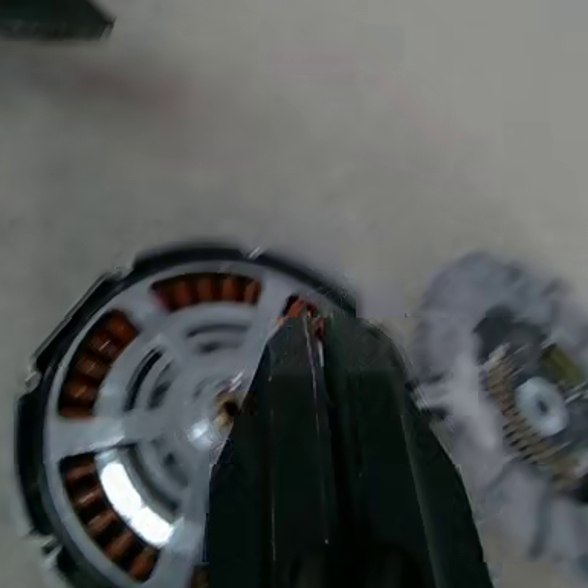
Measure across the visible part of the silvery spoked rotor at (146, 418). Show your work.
True size ≈ 8.0 cm
Edge pixels: (58, 574), (243, 249)
Size in pixels = √((243 − 58)² + (574 − 249)²) = 374 px
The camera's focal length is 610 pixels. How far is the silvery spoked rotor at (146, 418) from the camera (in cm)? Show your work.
Depth = focal length × true size ÷ size in pixels = 610 × 8.0 ÷ 374 = 13.0 cm
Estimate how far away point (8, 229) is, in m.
0.169
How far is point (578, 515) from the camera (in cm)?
14.0
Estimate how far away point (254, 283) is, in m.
0.142
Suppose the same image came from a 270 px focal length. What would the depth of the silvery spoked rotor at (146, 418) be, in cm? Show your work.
Depth = focal length × true size ÷ size in pixels = 270 × 8.0 ÷ 374 = 5.8 cm
